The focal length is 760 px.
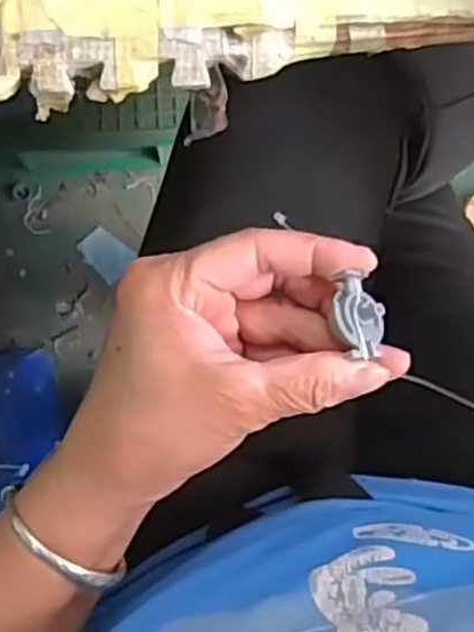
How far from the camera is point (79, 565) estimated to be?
31.0 cm

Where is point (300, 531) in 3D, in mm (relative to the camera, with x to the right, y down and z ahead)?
(28, 96, 349)

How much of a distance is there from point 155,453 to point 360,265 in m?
0.107

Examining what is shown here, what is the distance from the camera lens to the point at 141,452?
0.287 m

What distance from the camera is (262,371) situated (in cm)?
29.1

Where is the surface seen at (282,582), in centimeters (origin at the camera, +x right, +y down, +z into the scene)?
(1.8, 10.4, 30.5)

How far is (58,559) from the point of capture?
0.999 ft

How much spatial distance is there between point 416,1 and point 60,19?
150mm

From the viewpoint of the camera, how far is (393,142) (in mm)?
426

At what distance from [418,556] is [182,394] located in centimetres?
12.3

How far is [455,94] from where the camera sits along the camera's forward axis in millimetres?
456

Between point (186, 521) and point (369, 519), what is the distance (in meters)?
0.098

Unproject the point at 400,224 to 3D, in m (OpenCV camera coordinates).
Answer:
(0.110, -0.062, 0.507)

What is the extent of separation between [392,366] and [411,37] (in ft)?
0.467

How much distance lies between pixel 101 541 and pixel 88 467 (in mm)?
38

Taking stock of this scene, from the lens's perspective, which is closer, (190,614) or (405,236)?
(190,614)

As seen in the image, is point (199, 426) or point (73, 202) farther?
point (73, 202)

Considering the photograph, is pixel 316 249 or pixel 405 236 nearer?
pixel 316 249

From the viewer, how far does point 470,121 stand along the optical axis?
1.622 feet

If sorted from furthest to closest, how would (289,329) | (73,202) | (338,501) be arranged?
(73,202)
(338,501)
(289,329)

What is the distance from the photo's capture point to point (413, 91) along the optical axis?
0.421 m

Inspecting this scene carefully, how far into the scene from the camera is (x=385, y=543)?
1.078 ft

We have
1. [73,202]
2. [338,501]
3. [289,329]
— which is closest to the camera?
[289,329]
